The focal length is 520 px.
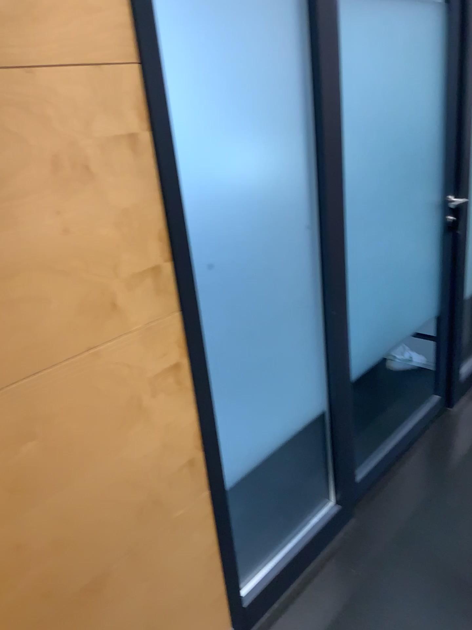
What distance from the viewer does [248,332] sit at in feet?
4.52

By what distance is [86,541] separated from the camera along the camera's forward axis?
3.55 feet

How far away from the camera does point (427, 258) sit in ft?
7.12

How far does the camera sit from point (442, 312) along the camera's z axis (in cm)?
230

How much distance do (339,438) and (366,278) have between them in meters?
0.56

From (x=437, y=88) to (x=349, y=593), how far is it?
1.81m

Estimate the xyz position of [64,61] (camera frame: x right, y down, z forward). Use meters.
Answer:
(-0.29, -0.41, 0.88)

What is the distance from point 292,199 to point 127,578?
1018 mm

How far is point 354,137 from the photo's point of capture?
160 cm

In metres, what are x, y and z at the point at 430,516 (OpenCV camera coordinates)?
(0.72, 0.77, 1.94)

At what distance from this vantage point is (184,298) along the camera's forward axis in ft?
3.77

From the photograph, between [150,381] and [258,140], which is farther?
[258,140]

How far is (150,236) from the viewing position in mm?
1072

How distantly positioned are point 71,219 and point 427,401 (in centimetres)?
210

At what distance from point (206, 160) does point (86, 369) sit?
1.72 feet

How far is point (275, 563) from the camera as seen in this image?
1700 mm

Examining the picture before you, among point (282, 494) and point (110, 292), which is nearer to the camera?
point (110, 292)

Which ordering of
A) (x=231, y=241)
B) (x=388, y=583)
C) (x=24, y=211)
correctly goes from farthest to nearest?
(x=388, y=583) → (x=231, y=241) → (x=24, y=211)

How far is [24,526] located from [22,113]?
2.40ft

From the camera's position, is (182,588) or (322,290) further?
(322,290)

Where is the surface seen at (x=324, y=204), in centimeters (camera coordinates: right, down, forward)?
(26, -30, 152)

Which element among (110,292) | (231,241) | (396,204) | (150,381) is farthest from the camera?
(396,204)

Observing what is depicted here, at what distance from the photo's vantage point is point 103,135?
3.13 ft
